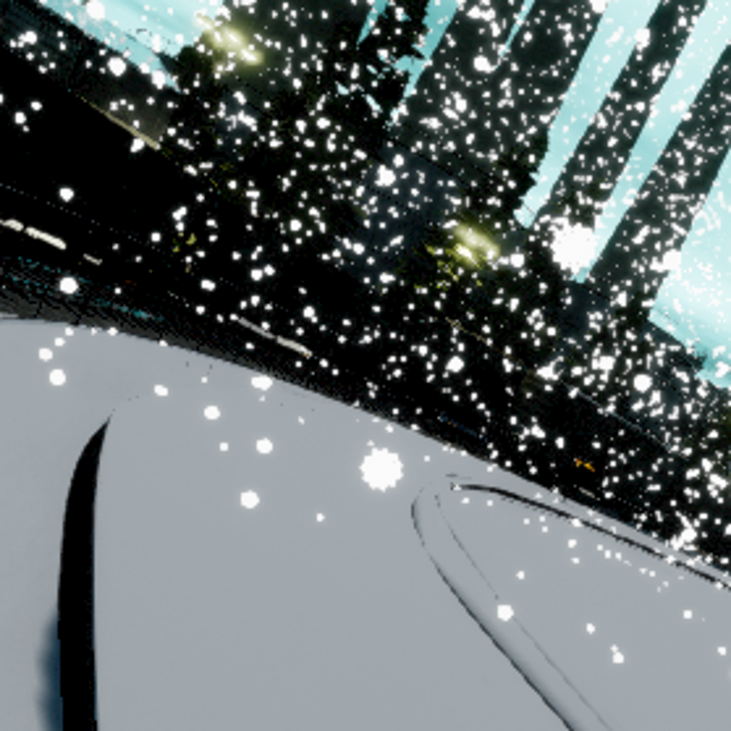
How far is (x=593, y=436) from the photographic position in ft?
140

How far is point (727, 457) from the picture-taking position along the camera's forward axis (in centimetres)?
6594

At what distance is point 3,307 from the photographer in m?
16.3

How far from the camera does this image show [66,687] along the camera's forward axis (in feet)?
16.4

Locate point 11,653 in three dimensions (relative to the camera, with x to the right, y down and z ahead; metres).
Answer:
(-2.30, 1.92, 5.51)

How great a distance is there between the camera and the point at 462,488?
2526 centimetres

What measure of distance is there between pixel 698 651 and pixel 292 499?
38.5 feet

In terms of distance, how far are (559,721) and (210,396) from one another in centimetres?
1082

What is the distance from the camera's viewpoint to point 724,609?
30375 mm

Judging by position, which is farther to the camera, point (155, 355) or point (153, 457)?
point (155, 355)

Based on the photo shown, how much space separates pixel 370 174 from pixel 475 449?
2070 cm

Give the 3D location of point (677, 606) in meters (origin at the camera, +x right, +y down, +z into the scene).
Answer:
(9.64, 7.46, 24.16)

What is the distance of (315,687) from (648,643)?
1203 centimetres

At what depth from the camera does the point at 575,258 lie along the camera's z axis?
3.31 metres

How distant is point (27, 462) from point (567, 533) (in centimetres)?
2309

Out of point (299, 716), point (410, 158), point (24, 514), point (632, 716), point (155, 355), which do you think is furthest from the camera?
point (410, 158)

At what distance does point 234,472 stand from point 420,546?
3242 mm

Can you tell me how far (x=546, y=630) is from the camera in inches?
504

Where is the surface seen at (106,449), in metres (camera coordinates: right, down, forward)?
(-2.90, 1.04, 9.89)

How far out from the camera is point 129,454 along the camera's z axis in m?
10.1

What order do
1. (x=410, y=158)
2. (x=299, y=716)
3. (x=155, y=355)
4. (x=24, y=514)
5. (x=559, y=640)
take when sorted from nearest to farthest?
(x=299, y=716) < (x=24, y=514) < (x=559, y=640) < (x=155, y=355) < (x=410, y=158)
